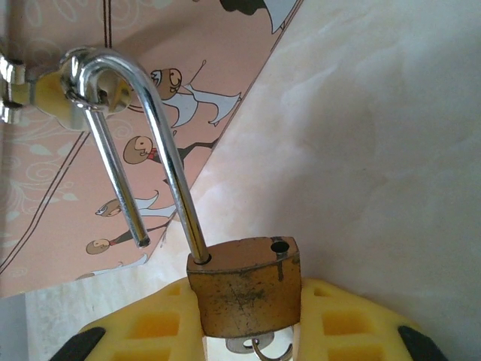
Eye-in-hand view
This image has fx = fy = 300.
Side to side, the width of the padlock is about 3 cm.
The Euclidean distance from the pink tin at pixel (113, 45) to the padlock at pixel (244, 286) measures 7 cm.
